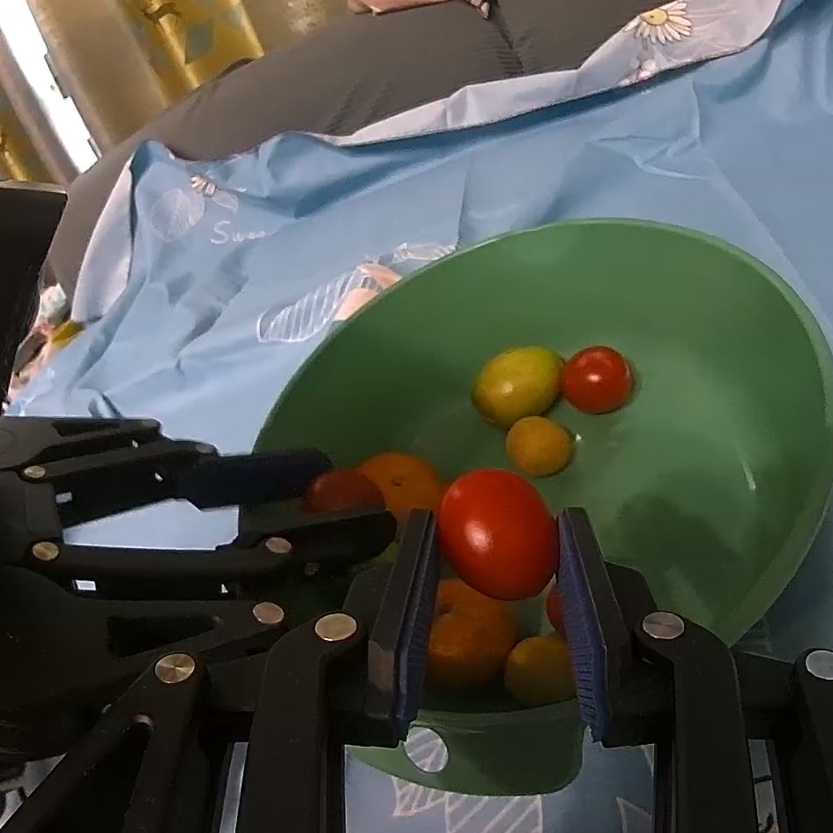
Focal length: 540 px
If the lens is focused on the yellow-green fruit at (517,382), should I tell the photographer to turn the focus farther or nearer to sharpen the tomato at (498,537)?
nearer
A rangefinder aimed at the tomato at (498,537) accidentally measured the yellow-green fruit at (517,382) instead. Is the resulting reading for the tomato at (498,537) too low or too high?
too high
